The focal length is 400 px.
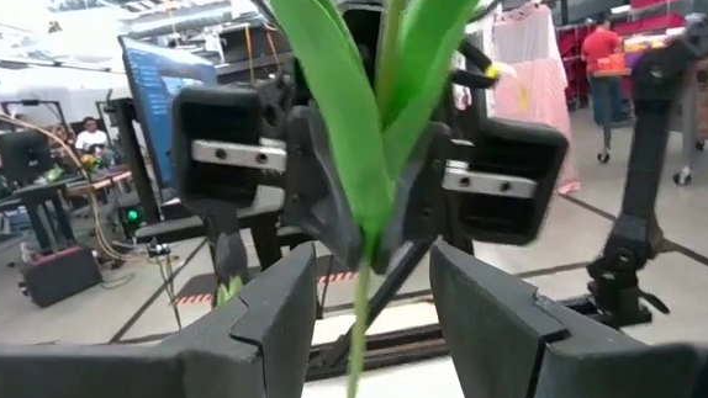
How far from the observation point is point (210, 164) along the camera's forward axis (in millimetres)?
188

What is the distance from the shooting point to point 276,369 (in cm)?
6.7

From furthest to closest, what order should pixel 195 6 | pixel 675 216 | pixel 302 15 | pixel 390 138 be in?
pixel 195 6, pixel 675 216, pixel 390 138, pixel 302 15

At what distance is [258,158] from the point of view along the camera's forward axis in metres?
0.18

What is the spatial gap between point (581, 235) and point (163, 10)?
188.73 inches

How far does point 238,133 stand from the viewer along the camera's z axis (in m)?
0.18

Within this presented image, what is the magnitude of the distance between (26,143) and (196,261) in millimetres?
1922

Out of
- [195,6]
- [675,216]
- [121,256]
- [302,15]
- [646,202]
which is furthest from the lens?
[195,6]

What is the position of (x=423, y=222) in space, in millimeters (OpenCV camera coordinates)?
(31, 10, 181)

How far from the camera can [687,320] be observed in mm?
1741

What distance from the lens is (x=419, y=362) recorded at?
0.63 meters

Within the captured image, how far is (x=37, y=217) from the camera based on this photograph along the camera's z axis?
3541mm

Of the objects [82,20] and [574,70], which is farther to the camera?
[574,70]

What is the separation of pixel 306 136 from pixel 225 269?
45.6cm

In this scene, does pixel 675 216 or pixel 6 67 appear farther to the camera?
pixel 6 67

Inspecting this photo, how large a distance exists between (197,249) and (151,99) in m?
2.99

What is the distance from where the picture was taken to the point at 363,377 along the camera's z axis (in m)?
0.61

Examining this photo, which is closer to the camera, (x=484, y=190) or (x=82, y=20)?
(x=484, y=190)

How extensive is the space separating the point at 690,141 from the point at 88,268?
5180mm

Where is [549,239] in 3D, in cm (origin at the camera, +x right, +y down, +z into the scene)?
(131.2, 27.3, 271.9)

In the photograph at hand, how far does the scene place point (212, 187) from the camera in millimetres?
193

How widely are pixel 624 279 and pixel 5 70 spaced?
19.048 ft

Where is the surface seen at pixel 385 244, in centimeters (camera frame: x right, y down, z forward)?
(1.0, 1.5, 12.9)
